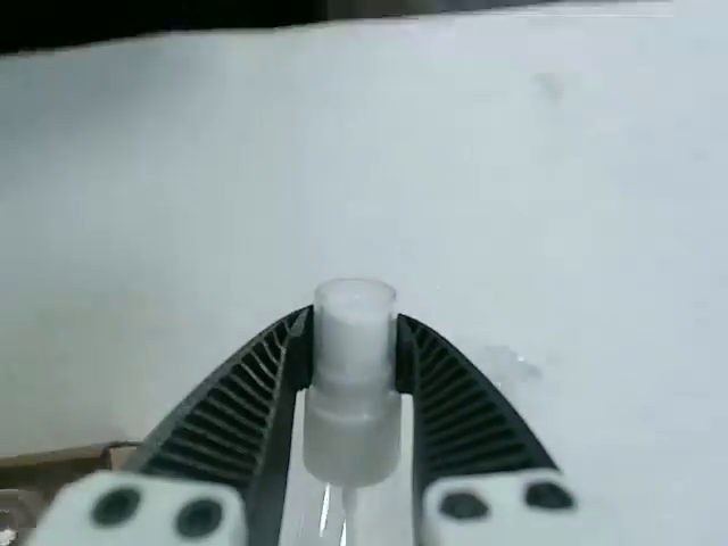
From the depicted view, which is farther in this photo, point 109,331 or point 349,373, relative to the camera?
point 109,331

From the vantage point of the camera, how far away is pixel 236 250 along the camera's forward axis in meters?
0.290

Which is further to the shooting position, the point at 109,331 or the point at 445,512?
the point at 109,331

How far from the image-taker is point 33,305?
0.899 ft

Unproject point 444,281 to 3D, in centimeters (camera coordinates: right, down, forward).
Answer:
(4.1, 0.5, 29.6)

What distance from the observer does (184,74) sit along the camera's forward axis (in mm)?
309

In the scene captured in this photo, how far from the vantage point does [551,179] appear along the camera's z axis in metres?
0.315

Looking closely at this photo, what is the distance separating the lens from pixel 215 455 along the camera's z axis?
0.088 metres

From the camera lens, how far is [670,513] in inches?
10.89

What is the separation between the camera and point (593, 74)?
0.332 metres

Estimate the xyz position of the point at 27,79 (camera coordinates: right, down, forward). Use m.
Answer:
(-0.203, -0.114, 0.300)

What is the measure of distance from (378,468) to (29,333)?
0.225 metres

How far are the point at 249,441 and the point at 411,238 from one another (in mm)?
218

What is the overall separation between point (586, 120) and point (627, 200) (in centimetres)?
5.7

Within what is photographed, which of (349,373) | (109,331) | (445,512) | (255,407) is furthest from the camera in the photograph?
(109,331)

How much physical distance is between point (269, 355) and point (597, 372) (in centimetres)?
23.1

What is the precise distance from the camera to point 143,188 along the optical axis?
0.293 m

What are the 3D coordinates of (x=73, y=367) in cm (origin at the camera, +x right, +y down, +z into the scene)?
(-15.7, 4.9, 26.8)

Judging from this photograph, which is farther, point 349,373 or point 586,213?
point 586,213

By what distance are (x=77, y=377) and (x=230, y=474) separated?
22.5 centimetres

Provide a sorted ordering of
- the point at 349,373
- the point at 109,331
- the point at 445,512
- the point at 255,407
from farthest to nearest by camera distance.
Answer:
the point at 109,331 → the point at 349,373 → the point at 255,407 → the point at 445,512

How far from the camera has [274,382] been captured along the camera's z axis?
0.365 feet

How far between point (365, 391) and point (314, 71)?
241 mm
